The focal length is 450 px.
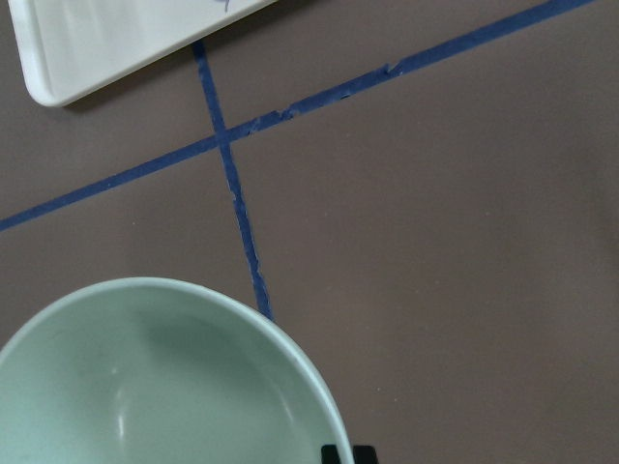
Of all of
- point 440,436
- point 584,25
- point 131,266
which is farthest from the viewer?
point 131,266

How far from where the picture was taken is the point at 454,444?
0.934 ft

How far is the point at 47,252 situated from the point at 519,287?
389 millimetres

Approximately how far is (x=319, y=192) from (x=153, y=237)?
5.80 inches

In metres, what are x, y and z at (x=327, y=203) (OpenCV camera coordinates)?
(0.012, -0.019, 0.311)

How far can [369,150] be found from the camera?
29.9 cm

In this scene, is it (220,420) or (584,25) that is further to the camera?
(584,25)

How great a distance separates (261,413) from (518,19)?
260 mm

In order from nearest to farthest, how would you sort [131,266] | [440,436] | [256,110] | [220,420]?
[220,420]
[440,436]
[256,110]
[131,266]

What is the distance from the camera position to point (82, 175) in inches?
15.30

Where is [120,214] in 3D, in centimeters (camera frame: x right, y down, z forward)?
(-16.0, -1.4, 37.5)

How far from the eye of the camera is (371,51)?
0.973ft

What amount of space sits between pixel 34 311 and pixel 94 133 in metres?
0.18

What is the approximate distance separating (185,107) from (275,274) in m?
0.15

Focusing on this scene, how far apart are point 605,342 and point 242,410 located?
0.21 m

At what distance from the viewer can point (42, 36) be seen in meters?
0.40

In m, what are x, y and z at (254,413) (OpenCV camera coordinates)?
(-0.023, 0.075, 0.184)

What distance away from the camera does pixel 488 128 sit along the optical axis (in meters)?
0.27

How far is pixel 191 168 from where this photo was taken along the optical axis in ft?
1.15

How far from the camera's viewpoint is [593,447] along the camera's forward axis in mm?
257

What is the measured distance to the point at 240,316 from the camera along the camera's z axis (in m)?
0.18

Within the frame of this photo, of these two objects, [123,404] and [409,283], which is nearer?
[123,404]

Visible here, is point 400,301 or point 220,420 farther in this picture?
point 400,301
